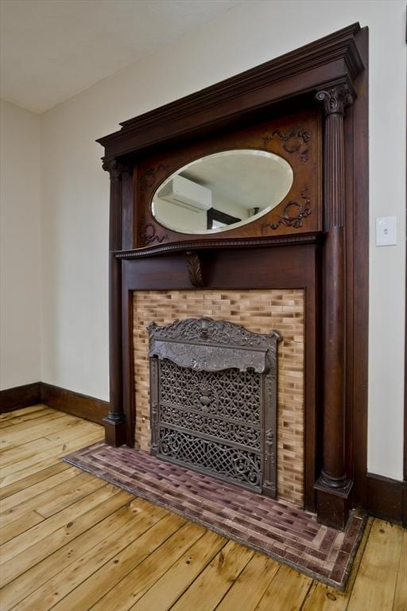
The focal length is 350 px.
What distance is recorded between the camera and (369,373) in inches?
66.1

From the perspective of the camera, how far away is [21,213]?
3.26 metres

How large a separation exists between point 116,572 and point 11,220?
2943mm

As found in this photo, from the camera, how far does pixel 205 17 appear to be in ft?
7.06

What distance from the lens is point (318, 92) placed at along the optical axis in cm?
158

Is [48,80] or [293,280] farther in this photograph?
[48,80]

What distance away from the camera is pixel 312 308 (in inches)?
66.9

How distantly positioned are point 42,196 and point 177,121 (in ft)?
6.34

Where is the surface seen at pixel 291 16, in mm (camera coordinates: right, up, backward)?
(472, 1553, -1877)

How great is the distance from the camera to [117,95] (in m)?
2.70

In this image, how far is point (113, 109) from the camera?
2729 mm

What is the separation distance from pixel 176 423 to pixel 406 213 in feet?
5.55

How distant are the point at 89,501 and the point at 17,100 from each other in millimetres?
3305

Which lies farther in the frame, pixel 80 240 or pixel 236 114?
pixel 80 240

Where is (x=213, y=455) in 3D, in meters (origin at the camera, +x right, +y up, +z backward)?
(0.06, -0.87, -2.02)

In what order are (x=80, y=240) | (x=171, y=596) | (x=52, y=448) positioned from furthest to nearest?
(x=80, y=240) > (x=52, y=448) > (x=171, y=596)

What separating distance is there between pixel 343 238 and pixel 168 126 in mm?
1217

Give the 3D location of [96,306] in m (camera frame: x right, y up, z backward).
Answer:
(-0.88, -0.01, -2.88)

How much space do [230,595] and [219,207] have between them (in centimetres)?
174

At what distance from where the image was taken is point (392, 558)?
140cm

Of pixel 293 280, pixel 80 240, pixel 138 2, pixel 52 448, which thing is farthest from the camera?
pixel 80 240

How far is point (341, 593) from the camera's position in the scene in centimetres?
124

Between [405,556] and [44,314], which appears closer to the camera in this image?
[405,556]
